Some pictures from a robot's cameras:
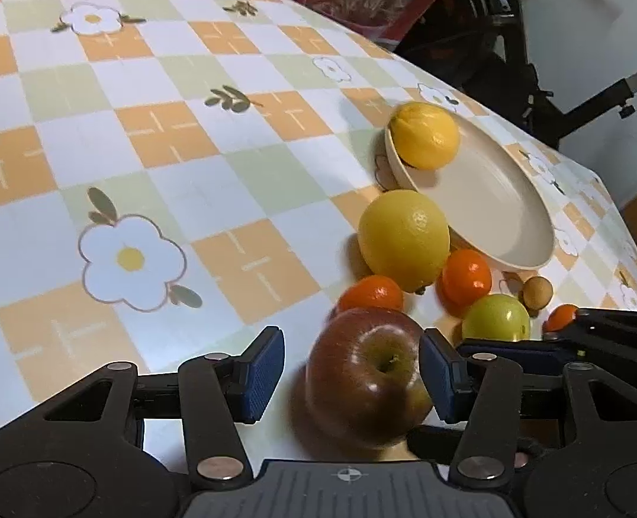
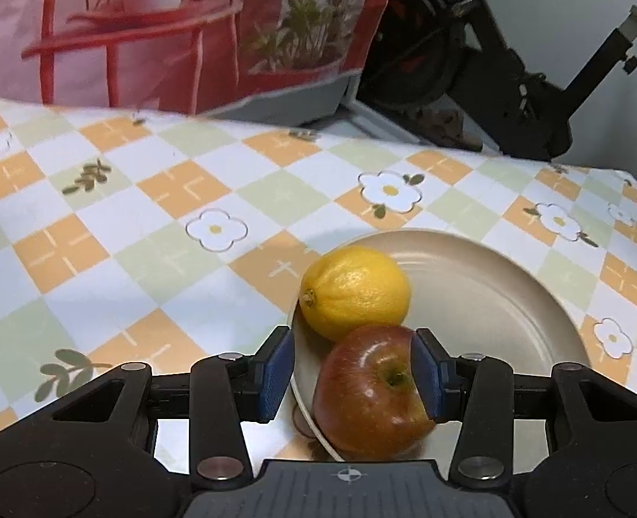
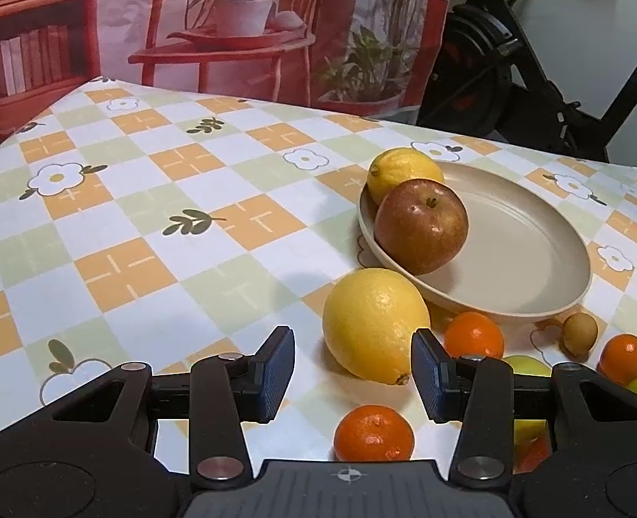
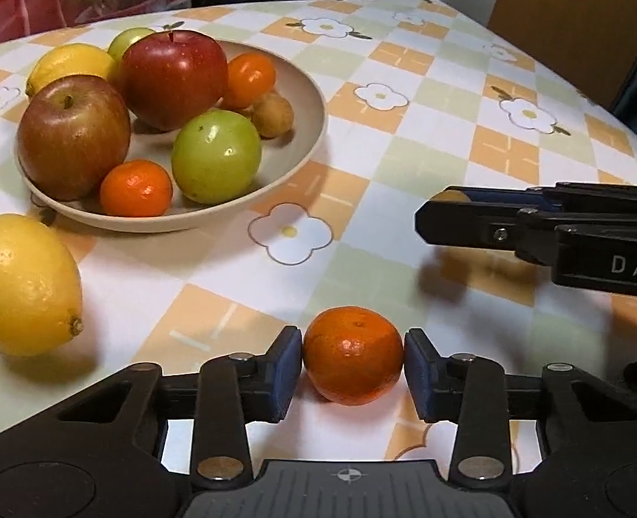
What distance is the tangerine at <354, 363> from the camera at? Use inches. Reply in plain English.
Approximately 5.7 in.
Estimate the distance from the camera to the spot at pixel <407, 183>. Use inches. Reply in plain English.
The camera is 10.6 in from the spot at pixel <407, 183>.
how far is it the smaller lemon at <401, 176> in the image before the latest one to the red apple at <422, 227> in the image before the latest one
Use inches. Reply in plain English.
Best guess: 2.4 in.
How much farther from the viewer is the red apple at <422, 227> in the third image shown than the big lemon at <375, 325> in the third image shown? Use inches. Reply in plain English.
By about 2.2 in.
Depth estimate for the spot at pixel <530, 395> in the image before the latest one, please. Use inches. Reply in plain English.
I'd estimate 3.7 in.
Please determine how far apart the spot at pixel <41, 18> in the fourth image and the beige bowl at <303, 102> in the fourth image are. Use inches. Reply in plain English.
I get 33.7 in.
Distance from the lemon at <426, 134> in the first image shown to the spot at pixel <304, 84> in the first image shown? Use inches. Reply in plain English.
It's about 4.9 in.
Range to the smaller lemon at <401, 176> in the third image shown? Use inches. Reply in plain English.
Depth: 12.4 in.
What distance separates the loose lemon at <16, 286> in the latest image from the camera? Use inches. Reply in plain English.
Its depth is about 5.4 in.
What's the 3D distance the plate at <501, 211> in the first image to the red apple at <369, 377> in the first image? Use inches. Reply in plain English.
It's about 11.9 in.
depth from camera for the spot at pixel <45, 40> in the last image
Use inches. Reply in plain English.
Estimated at 13.7 in.
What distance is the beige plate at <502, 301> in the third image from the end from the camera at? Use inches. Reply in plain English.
I'd estimate 11.8 in.
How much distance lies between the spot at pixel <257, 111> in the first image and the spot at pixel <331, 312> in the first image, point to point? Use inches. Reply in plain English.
approx 6.7 in
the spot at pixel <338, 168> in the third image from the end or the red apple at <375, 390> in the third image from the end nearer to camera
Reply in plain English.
The red apple at <375, 390> in the third image from the end, I think.
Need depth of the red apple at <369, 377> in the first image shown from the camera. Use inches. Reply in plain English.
Around 6.4 in.
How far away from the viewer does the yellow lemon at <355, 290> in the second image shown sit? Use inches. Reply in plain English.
8.7 in from the camera.
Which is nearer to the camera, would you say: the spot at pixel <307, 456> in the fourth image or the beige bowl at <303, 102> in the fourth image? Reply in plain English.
That would be the spot at pixel <307, 456> in the fourth image.
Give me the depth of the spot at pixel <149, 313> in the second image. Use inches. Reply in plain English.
9.9 in, roughly.
